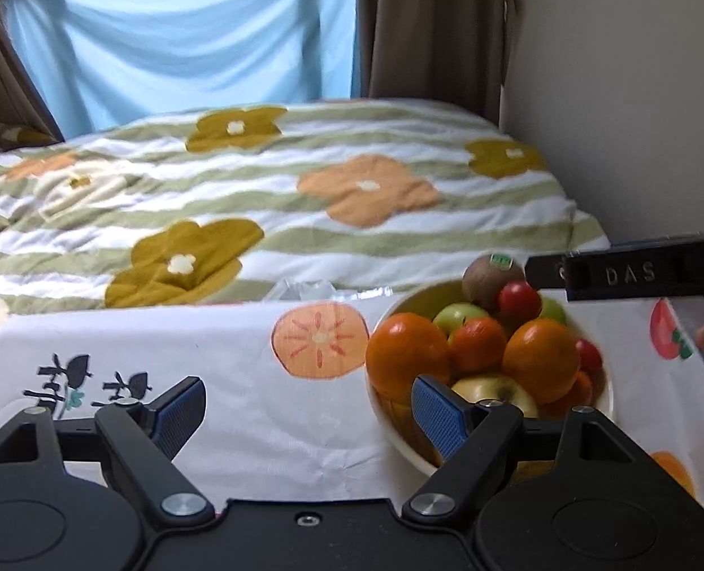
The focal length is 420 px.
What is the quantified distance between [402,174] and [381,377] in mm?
741

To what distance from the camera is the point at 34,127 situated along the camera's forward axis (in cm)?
122.3

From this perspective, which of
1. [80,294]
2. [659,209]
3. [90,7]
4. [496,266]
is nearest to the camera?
[496,266]

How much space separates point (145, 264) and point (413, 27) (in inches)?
44.75

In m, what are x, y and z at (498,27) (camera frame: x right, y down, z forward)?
(0.517, -0.868, 1.171)

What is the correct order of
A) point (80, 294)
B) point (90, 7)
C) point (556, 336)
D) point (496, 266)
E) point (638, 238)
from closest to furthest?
point (556, 336)
point (496, 266)
point (80, 294)
point (638, 238)
point (90, 7)

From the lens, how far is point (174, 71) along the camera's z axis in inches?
51.45

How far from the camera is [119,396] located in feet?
0.977

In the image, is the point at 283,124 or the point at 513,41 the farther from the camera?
the point at 513,41

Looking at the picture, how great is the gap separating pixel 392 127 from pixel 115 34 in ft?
3.514

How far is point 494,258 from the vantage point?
1.075 ft

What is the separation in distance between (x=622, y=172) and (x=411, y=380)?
0.957 m

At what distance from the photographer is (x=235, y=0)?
119.3cm

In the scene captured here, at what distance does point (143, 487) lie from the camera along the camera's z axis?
6.2cm

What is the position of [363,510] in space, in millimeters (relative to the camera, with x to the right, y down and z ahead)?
(3, 37, 63)

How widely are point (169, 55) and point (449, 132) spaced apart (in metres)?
1.028

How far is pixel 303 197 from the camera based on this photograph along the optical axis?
2.763 feet

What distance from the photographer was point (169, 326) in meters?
0.356

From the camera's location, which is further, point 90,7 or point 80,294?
point 90,7

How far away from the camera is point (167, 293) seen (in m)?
0.652

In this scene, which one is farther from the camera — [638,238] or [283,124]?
[283,124]

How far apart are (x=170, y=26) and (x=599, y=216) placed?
151.4 centimetres

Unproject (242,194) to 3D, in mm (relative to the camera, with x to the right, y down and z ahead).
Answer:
(-228, -191, 848)
